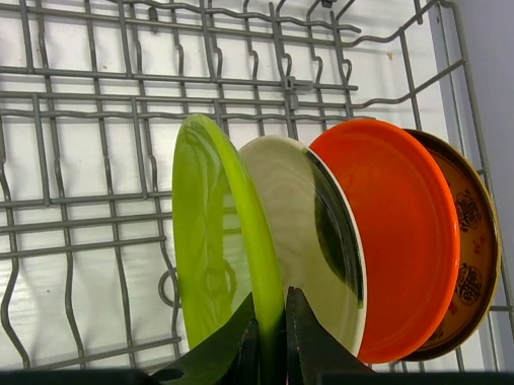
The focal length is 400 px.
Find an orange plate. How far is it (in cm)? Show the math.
Location: (389, 177)
Edges: (369, 120), (420, 345)
Size in pixels = √((420 − 369)² + (345 − 120)²) = 231 px
Actual size ≈ 13.1 cm
Depth = focal length × actual size ÷ size in pixels = 400 × 13.1 ÷ 231 = 22.7 cm
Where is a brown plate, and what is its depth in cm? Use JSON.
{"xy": [478, 278], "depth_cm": 22.2}
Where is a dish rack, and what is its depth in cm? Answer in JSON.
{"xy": [83, 88], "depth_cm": 26.4}
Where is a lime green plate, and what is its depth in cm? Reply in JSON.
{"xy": [225, 257], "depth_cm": 21.1}
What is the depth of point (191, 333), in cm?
24.0
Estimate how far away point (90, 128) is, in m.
0.263
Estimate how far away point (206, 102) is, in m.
0.299
